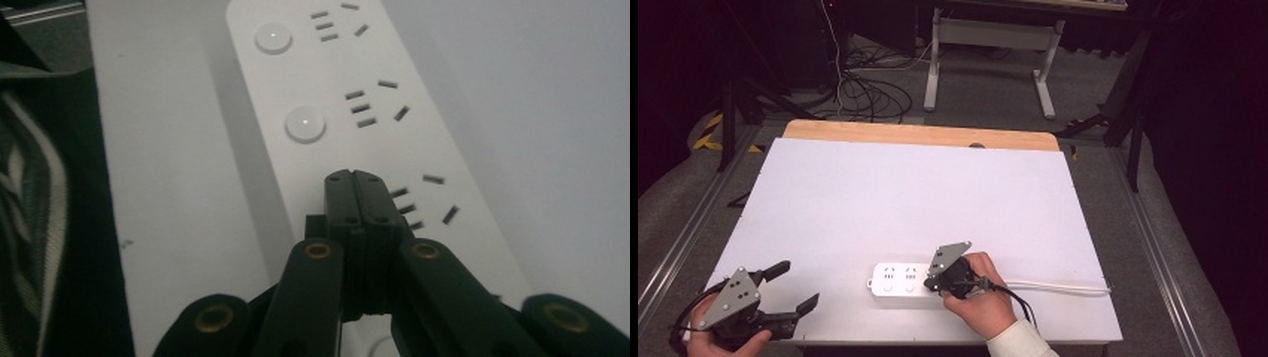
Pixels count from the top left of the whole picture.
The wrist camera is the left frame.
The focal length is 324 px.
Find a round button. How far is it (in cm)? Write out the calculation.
Pixel: (306, 124)
Endpoints: (287, 133), (322, 116)
Apparent span = sqrt((322 - 287)**2 + (133 - 116)**2) = 39 px
Actual span ~ 1.5 cm
Depth = focal length * actual span / apparent span = 324 * 1.5 / 39 = 12.5 cm
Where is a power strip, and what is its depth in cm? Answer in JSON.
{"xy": [357, 96], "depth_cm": 12.7}
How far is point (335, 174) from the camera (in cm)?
10.0
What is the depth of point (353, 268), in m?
0.072
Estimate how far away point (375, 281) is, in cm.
7.3
